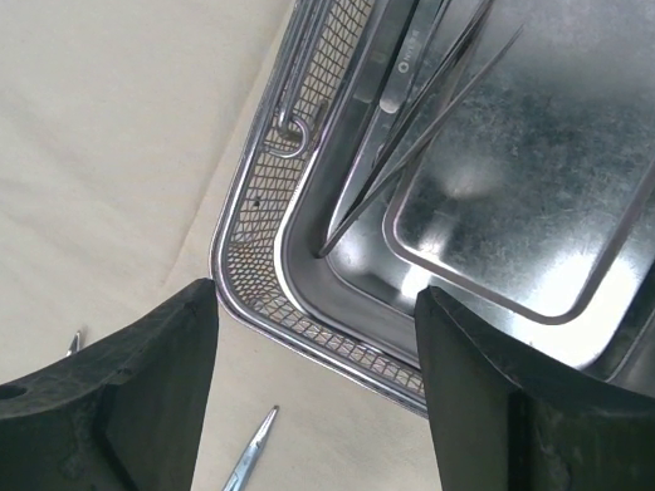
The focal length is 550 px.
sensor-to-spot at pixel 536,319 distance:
24.2 cm
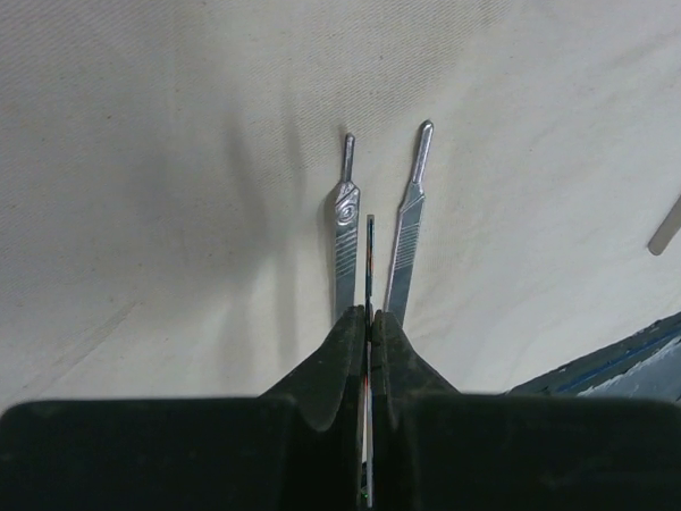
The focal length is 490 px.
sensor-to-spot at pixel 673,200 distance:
26.0 cm
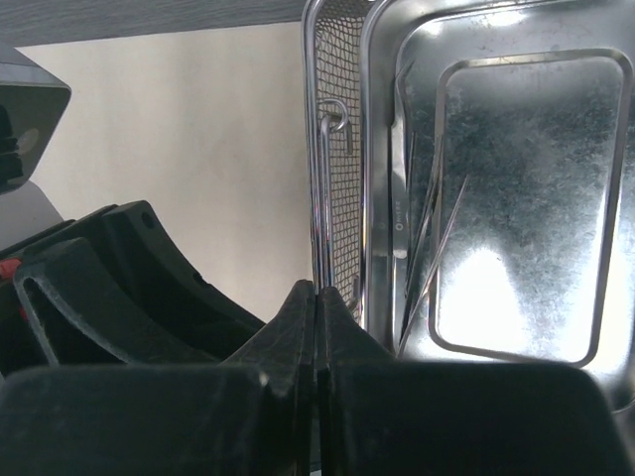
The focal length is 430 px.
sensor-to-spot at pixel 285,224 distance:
31.3 cm
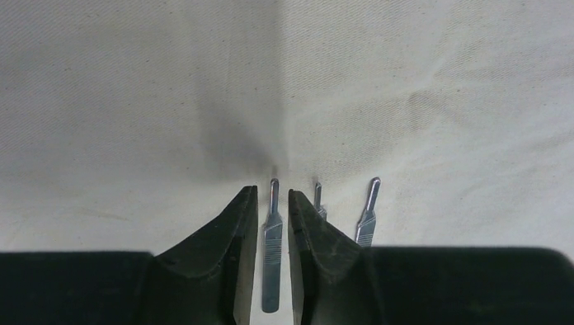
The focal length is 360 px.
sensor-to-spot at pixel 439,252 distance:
3.5 cm
